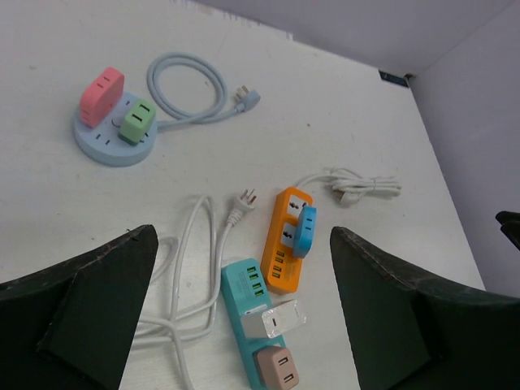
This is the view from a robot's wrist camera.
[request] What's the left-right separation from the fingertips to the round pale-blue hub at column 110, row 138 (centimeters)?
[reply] left 17.6
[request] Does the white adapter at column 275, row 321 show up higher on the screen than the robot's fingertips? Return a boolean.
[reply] false
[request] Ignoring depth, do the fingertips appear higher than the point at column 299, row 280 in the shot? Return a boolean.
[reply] true
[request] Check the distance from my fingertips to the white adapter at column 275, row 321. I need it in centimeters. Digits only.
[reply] 23.2
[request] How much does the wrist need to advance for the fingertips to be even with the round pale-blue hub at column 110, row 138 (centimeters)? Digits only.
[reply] 22.5
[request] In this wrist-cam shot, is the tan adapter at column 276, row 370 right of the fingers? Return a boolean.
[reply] true
